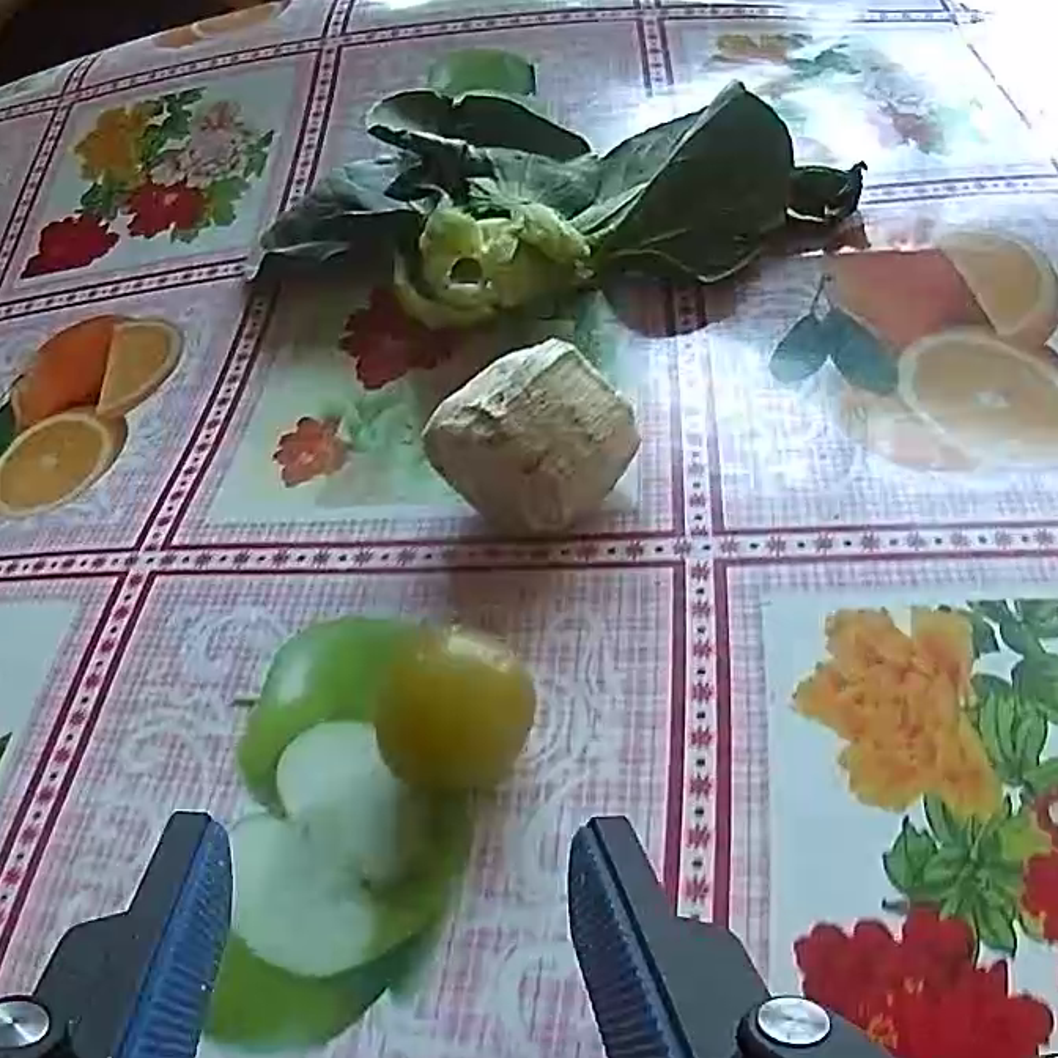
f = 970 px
1. Would a person facing the camera need to reach to their left to get the green fruit at column 326, row 674?
A. yes
B. no
B
2. Suppose you stand behind the camera facing the same way. Which shoulder, left or right, is the green fruit at column 326, row 674 closer to?
A. left
B. right
A
